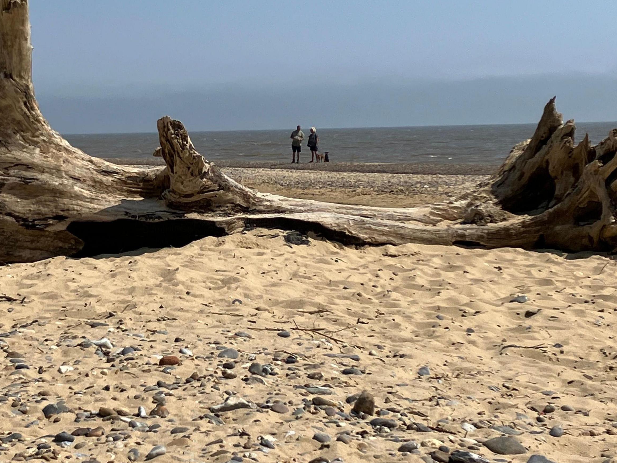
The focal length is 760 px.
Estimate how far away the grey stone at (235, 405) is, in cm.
409.0
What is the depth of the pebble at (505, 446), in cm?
377.0
